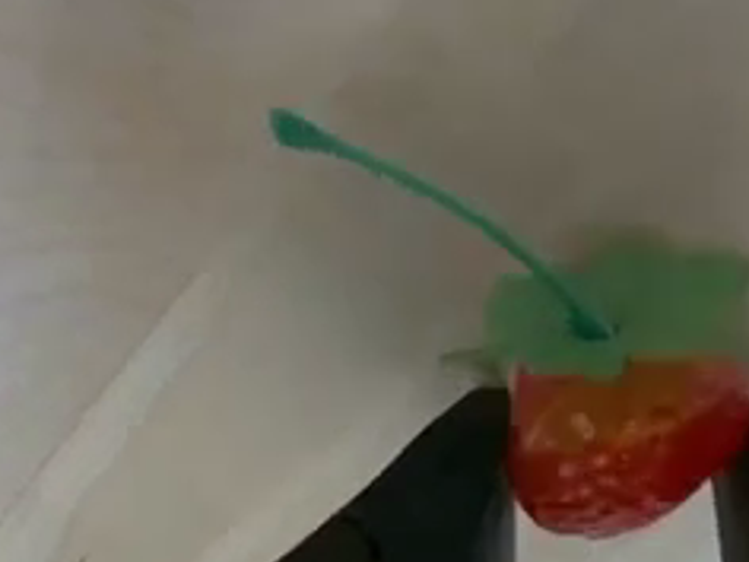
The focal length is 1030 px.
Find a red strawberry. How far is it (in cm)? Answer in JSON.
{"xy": [620, 439], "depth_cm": 10.0}
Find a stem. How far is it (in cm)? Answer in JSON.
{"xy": [591, 331], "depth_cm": 10.9}
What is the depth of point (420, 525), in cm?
7.7
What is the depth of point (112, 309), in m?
0.112
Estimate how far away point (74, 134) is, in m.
0.104
